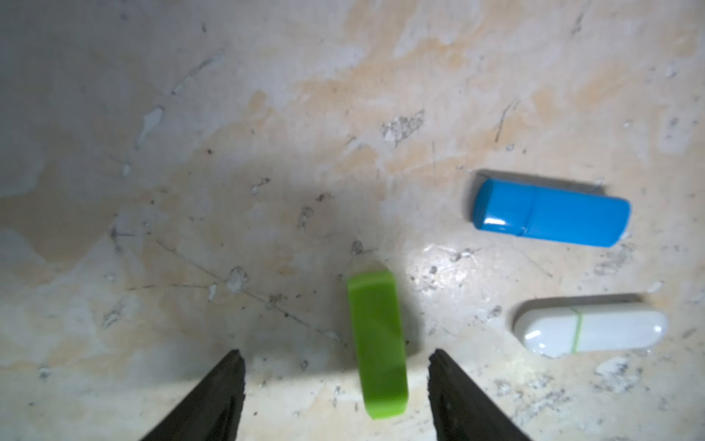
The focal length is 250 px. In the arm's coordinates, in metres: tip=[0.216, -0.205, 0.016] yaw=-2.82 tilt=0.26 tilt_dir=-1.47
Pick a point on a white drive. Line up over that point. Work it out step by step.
White drive: pixel (589, 330)
Where the gripper would land: (345, 350)
Error right in the picture ≈ 0.094 m
Error up in the picture ≈ 0.010 m
Picture right, in the arm's axes = (cos(yaw), sin(yaw)) = (cos(-2.82), sin(-2.82)) = (-0.949, -0.316)
Picture up, in the arm's axes = (-sin(yaw), cos(yaw)) = (0.316, -0.949)
Move = error right · picture right + error up · picture up = 0.094 · (-0.949, -0.316) + 0.010 · (0.316, -0.949) = (-0.086, -0.039) m
Goal = tip + move = (0.216, -0.205) + (-0.086, -0.039) = (0.130, -0.244) m
Distance to move = √((-0.086)² + (-0.039)²) = 0.094 m
Lined up before the move (within 0.02 m)? 0.094 ≥ 0.02, so no
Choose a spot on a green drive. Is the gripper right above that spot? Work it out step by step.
Green drive: pixel (378, 343)
Where the gripper would land: (345, 350)
Error right in the picture ≈ 0.011 m
Error up in the picture ≈ 0.012 m
Picture right, in the arm's axes = (cos(yaw), sin(yaw)) = (cos(-2.82), sin(-2.82)) = (-0.949, -0.316)
Picture up, in the arm's axes = (-sin(yaw), cos(yaw)) = (0.316, -0.949)
Move = error right · picture right + error up · picture up = 0.011 · (-0.949, -0.316) + 0.012 · (0.316, -0.949) = (-0.007, -0.015) m
Goal = tip + move = (0.216, -0.205) + (-0.007, -0.015) = (0.209, -0.220) m
Distance to move = √((-0.007)² + (-0.015)²) = 0.017 m
Lined up (within 0.02 m)? 0.017 < 0.02, so yes
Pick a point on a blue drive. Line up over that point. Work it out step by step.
Blue drive: pixel (552, 215)
Where the gripper would land: (345, 350)
Error right in the picture ≈ 0.068 m
Error up in the picture ≈ 0.053 m
Picture right, in the arm's axes = (cos(yaw), sin(yaw)) = (cos(-2.82), sin(-2.82)) = (-0.949, -0.316)
Picture up, in the arm's axes = (-sin(yaw), cos(yaw)) = (0.316, -0.949)
Move = error right · picture right + error up · picture up = 0.068 · (-0.949, -0.316) + 0.053 · (0.316, -0.949) = (-0.048, -0.072) m
Goal = tip + move = (0.216, -0.205) + (-0.048, -0.072) = (0.168, -0.277) m
Distance to move = √((-0.048)² + (-0.072)²) = 0.087 m
Lined up before the move (within 0.02 m)? 0.087 ≥ 0.02, so no
